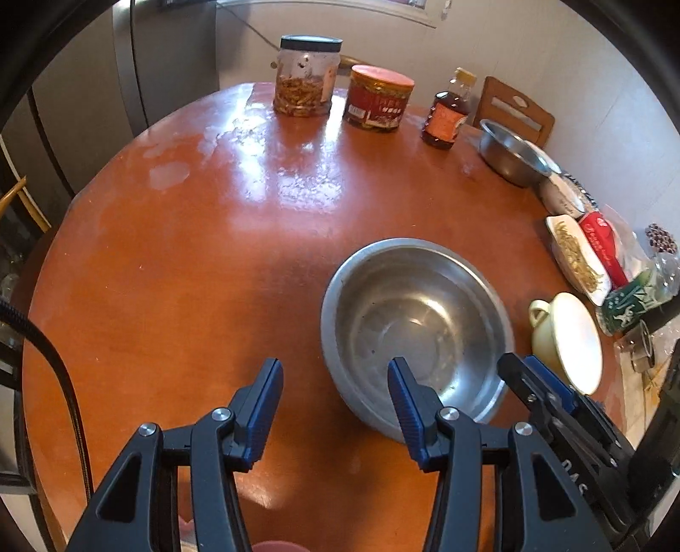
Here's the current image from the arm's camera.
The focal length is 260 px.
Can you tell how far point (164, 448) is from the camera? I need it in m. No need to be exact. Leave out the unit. 0.06
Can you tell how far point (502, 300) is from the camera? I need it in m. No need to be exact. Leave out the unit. 0.24
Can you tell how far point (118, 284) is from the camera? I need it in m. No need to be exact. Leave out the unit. 0.18
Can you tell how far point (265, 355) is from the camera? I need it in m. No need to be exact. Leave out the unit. 0.18
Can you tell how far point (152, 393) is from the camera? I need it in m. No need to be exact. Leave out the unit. 0.15
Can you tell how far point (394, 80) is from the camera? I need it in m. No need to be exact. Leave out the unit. 0.28
